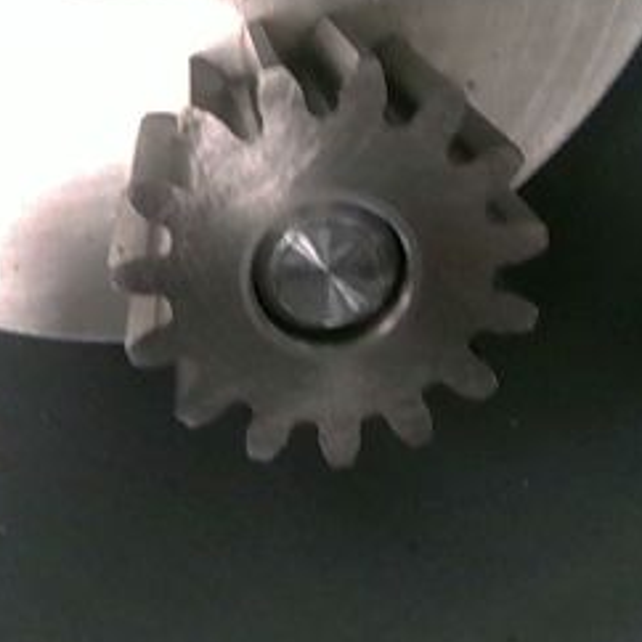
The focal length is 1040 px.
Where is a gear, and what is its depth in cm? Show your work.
Location: (322, 224)
Opposite edges: (129, 200), (513, 293)
Span in the image = sqrt((513 - 129)^2 + (293 - 200)^2) = 395 px
Physical span ≈ 3.7 cm
Depth = focal length * physical span / span in the image = 1040 * 3.7 / 395 = 9.7 cm
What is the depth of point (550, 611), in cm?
15.5
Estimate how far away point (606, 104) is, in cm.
12.2
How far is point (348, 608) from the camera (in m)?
0.153
